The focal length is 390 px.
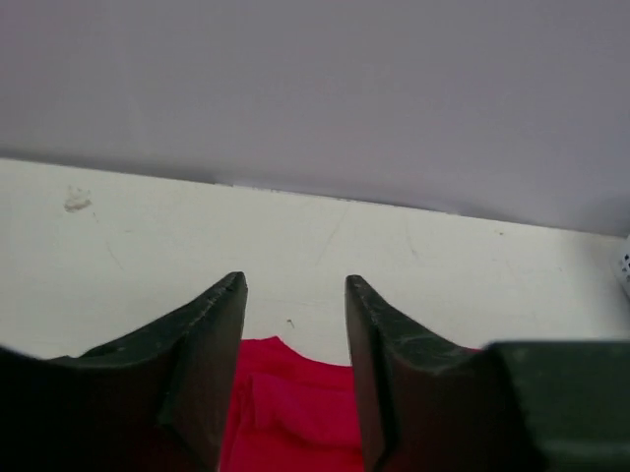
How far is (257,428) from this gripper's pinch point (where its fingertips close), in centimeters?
19.7

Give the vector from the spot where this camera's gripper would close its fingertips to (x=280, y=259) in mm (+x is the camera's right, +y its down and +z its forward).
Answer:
(-24, 4, 263)

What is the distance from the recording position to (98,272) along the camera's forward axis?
369mm

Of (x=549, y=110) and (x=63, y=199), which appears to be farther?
(x=63, y=199)

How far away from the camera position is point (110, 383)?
0.172ft

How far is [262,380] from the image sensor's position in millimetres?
320

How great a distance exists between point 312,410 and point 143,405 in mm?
284

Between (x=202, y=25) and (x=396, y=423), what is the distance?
0.344 meters

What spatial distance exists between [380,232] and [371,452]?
1.238ft

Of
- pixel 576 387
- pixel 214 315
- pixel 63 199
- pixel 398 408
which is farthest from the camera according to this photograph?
pixel 63 199

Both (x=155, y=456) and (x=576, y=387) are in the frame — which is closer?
(x=576, y=387)

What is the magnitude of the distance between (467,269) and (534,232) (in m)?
0.131

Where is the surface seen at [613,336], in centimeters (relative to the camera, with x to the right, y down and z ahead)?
(34.1, 10.8, 42.6)

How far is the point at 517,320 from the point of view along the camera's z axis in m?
0.418

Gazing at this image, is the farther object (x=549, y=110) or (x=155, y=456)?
(x=549, y=110)

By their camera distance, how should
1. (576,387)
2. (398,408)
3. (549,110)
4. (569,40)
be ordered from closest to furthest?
(576,387) < (398,408) < (569,40) < (549,110)

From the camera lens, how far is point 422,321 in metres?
0.397

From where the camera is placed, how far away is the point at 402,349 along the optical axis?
0.076m

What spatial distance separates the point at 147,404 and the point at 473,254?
1.500 ft

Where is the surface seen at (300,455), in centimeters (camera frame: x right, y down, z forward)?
(-0.5, 16.4, 29.0)

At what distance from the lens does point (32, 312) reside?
337 millimetres

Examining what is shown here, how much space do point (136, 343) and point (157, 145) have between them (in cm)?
39.4

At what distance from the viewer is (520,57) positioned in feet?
1.087

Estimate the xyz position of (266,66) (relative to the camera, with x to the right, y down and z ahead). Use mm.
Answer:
(-37, -157, 347)

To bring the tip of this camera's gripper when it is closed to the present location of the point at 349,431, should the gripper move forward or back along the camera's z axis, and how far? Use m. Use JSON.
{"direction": "forward", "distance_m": 0.164}

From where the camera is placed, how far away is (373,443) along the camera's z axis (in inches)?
3.41

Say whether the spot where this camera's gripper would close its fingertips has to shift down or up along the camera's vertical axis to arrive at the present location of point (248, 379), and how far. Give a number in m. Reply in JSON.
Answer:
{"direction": "down", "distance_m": 0.099}
